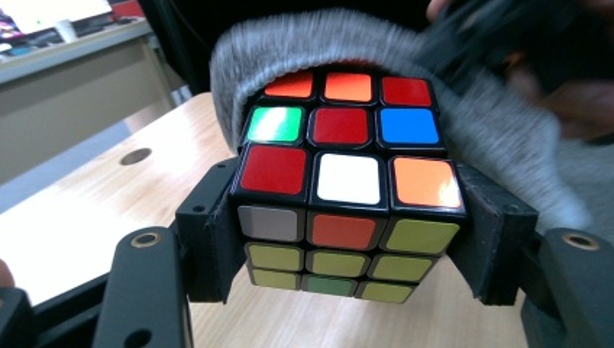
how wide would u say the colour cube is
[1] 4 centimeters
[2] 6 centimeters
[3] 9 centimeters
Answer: [2] 6 centimeters
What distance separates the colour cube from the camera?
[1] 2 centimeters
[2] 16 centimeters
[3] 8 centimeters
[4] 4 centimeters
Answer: [3] 8 centimeters
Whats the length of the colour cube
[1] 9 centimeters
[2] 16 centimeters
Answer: [1] 9 centimeters
